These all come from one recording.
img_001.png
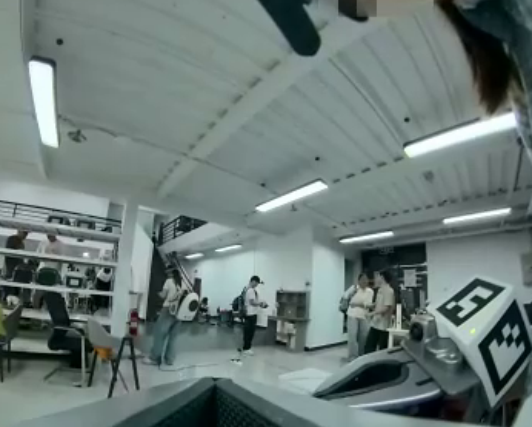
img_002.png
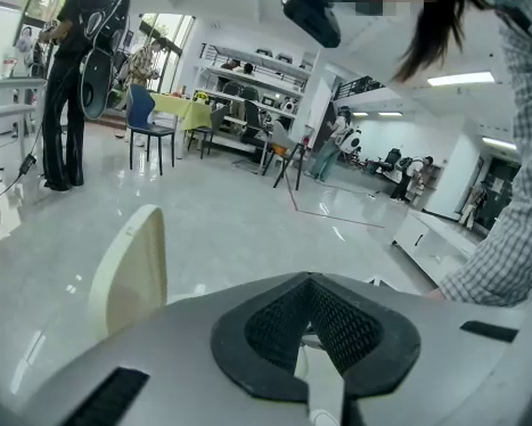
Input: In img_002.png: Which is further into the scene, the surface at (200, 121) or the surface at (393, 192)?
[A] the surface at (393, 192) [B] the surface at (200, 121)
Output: A
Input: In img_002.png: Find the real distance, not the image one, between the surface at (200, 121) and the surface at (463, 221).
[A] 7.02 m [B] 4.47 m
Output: A
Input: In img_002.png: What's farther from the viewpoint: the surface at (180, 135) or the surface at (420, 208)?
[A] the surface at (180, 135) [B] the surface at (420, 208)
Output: B
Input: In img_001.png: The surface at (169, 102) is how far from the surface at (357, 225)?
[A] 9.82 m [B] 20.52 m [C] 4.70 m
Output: C
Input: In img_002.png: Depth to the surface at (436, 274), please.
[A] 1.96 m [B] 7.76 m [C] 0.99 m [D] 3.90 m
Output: C
